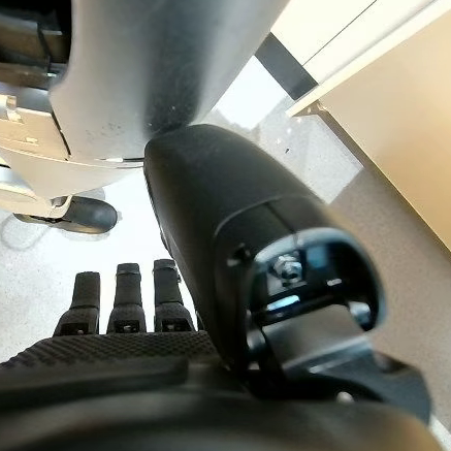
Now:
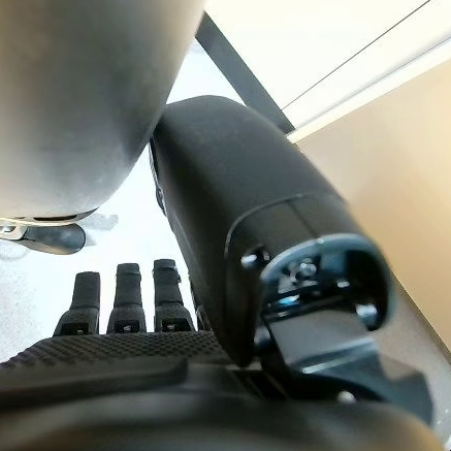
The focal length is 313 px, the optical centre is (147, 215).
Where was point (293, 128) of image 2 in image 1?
[316, 83]
